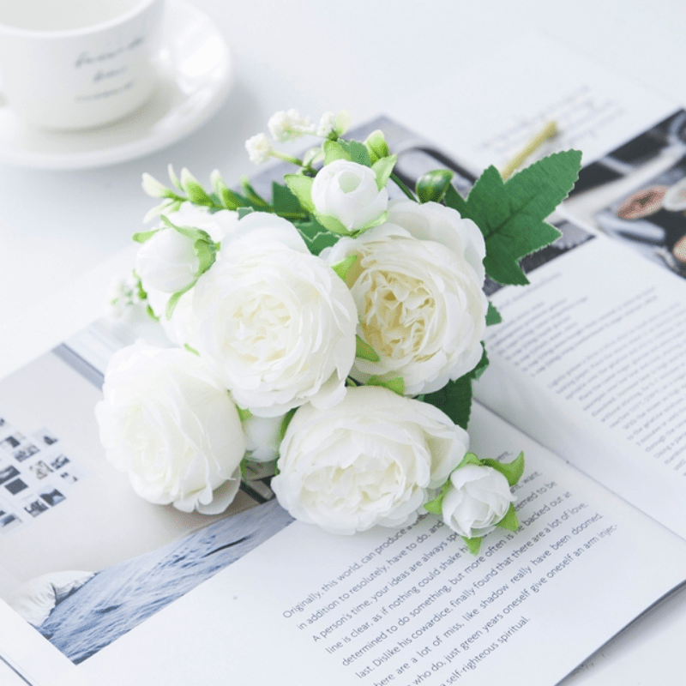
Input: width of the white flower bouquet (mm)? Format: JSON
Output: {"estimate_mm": 191}
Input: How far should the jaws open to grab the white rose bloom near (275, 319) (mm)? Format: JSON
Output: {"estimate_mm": 77}
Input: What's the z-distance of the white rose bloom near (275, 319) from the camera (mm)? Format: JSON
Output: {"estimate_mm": 511}
